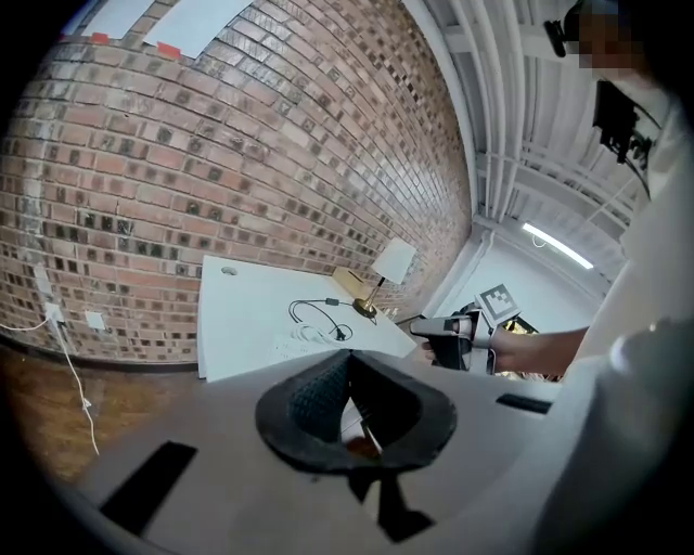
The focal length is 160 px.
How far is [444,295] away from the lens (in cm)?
332.7

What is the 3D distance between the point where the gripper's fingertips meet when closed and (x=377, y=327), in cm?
63.1

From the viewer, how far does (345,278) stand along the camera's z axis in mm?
931

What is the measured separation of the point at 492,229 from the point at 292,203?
3351 millimetres

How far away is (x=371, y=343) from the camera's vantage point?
1.865 feet

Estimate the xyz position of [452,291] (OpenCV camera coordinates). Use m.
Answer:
(2.230, 0.398, 3.105)

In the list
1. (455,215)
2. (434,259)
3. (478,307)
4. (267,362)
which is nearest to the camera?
(478,307)

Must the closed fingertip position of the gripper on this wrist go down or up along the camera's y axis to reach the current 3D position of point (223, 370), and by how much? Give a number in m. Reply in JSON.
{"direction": "down", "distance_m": 0.129}

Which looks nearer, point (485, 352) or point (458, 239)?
point (485, 352)

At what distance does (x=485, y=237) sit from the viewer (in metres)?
2.652

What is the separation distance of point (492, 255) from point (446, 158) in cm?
271.1

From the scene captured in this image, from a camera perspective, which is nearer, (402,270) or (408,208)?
(402,270)

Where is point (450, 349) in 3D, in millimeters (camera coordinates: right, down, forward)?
(183, 137, 246)

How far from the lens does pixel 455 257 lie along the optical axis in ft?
10.339

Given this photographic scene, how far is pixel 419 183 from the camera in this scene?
1054mm

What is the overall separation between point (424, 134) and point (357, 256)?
93.9cm

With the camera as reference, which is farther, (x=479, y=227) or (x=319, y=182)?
(x=479, y=227)

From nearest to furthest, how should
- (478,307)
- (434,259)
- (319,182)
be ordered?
(478,307) → (319,182) → (434,259)

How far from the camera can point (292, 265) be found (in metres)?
0.778

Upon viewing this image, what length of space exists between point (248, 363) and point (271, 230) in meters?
0.509

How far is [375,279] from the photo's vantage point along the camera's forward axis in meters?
1.365

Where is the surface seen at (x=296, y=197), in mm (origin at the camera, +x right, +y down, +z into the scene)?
(-205, -303, 615)

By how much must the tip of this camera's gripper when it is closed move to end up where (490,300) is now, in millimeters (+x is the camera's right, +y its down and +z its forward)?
(223, -7, 102)

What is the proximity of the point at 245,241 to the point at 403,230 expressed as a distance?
1104 millimetres

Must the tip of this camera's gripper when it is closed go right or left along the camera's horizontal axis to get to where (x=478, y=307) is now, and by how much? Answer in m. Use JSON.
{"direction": "right", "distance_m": 0.216}

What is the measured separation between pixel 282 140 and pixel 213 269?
505mm

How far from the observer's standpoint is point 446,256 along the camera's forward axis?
2540 millimetres
